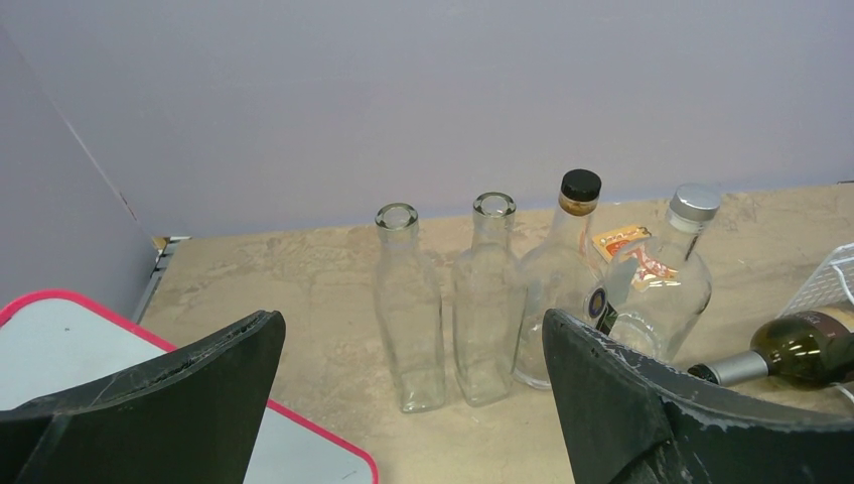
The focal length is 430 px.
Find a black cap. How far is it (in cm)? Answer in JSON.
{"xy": [582, 182], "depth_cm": 32.3}
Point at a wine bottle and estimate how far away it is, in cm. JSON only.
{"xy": [802, 343], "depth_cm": 41.6}
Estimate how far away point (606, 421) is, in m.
0.094
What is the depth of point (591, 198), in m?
0.320
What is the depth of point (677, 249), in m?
0.368
